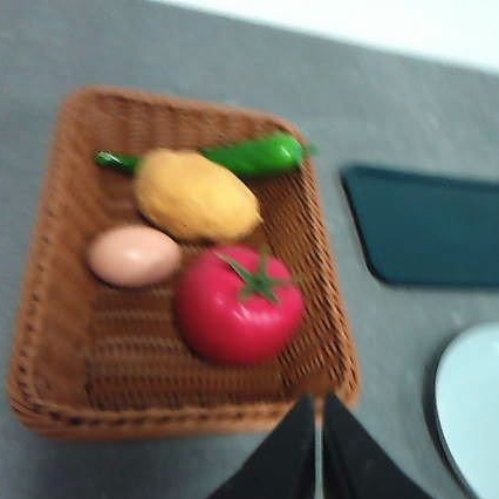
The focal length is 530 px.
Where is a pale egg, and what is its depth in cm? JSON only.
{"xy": [131, 257], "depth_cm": 35.7}
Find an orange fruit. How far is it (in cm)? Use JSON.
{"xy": [196, 195], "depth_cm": 38.4}
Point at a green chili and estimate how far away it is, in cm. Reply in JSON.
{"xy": [254, 154], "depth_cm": 43.9}
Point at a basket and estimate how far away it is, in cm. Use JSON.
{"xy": [66, 387], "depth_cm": 31.3}
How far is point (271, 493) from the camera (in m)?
0.080
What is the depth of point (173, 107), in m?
0.446
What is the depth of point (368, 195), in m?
0.552
